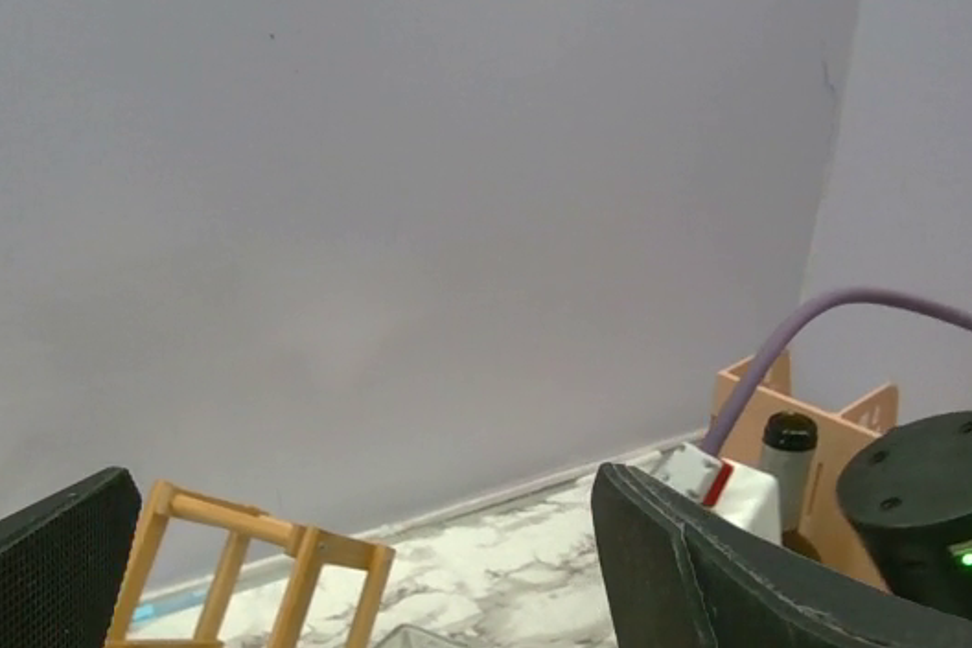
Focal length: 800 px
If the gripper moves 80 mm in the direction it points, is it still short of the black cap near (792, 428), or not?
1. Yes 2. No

1.

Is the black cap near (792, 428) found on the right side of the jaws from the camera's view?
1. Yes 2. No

1.

